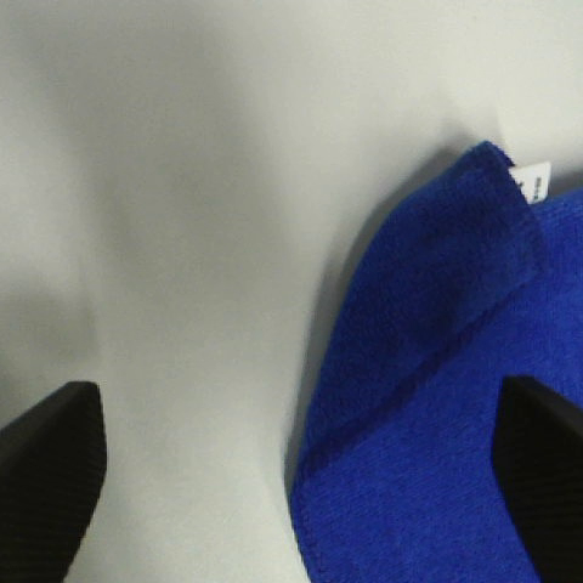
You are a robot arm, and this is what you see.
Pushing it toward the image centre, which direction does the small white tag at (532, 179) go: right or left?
Left
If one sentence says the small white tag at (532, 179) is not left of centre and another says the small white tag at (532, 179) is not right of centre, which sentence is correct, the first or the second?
The first
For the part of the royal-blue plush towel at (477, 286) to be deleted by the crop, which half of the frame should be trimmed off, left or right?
Right
